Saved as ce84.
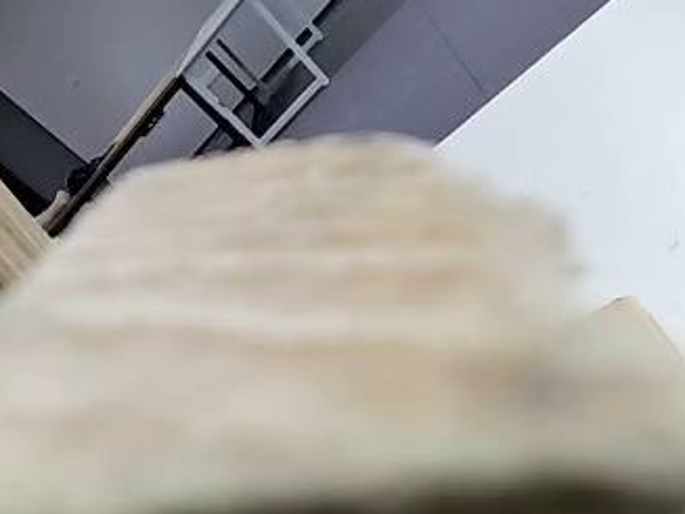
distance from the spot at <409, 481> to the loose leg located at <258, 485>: 1.2 cm.
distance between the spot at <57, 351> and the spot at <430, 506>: 4.3 cm.
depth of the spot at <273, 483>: 5.0 cm.
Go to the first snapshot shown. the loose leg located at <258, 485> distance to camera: 5.0 cm.
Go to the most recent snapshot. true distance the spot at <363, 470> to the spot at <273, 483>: 0.8 cm.
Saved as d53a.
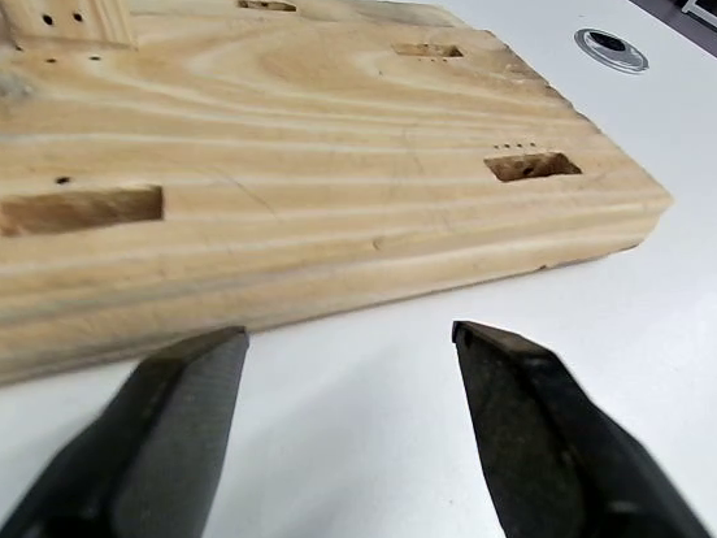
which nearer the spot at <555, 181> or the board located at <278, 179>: The board located at <278, 179>.
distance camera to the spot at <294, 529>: 10.2 cm.
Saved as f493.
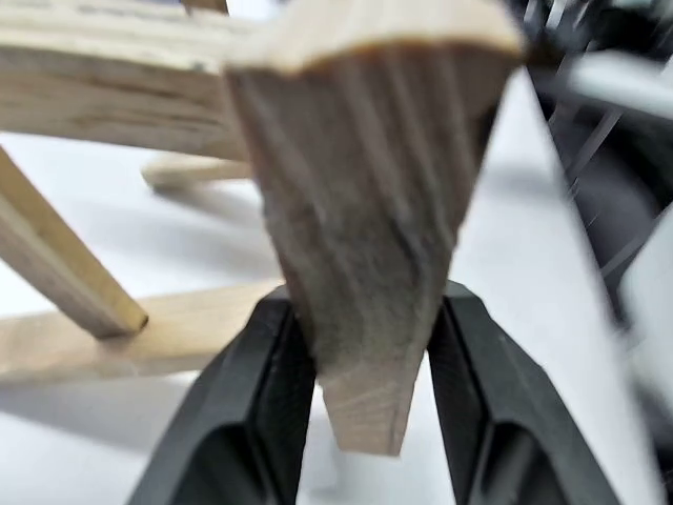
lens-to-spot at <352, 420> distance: 10.2 cm.
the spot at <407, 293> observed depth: 6.1 cm.
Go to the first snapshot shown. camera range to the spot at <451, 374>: 6.2 cm.
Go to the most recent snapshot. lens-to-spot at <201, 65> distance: 5.9 cm.
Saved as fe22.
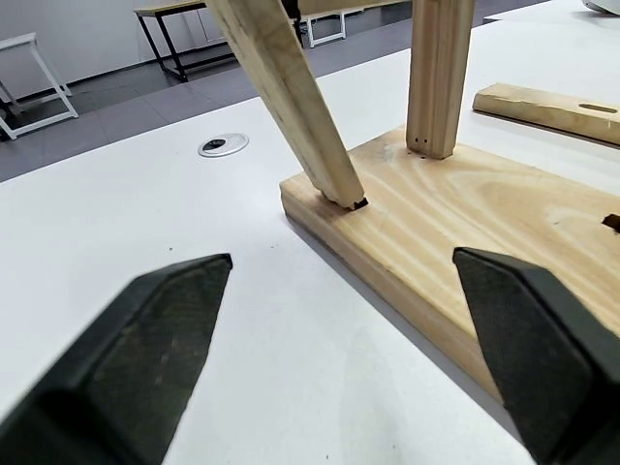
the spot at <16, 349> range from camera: 18.2 cm.
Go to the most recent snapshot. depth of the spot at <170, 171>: 32.0 cm.
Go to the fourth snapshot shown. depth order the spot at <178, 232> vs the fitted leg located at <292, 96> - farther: The spot at <178, 232>.
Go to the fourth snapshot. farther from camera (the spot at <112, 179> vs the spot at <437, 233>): The spot at <112, 179>.
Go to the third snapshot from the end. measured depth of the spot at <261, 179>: 12.2 cm.
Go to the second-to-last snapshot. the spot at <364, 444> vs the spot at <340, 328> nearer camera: The spot at <340, 328>.
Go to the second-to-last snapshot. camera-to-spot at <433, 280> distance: 5.9 cm.
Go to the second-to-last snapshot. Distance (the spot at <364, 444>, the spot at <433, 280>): 8.8 cm.
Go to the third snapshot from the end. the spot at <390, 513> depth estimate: 10.7 cm.
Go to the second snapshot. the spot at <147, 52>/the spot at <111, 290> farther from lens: The spot at <147, 52>.
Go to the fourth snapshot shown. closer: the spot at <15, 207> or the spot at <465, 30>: The spot at <465, 30>.
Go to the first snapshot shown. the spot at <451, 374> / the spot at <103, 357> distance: 3.6 cm.
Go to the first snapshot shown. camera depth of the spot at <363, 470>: 5.1 cm.
